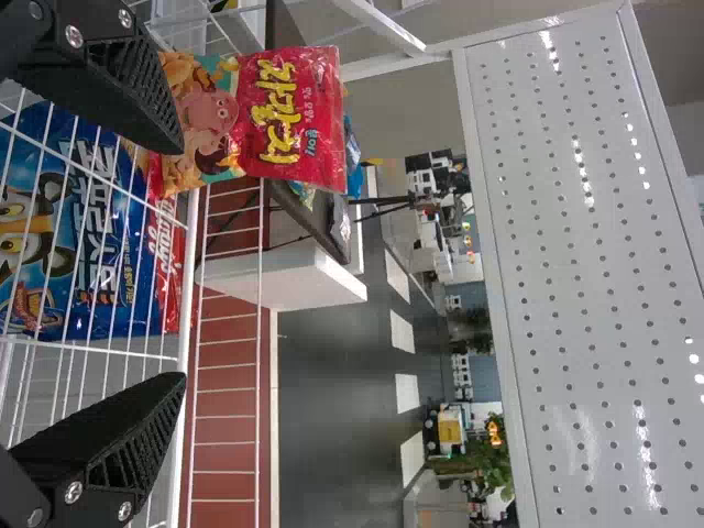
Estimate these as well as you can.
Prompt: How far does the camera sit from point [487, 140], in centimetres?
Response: Roughly 46.0 centimetres.

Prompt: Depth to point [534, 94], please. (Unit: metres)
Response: 0.460 metres.

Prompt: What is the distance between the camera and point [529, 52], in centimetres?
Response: 47.6 centimetres from the camera.

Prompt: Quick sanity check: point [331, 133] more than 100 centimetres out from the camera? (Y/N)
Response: N

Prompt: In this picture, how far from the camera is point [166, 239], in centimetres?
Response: The depth is 51.4 centimetres.

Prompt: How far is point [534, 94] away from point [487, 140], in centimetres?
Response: It comes to 7.1 centimetres.

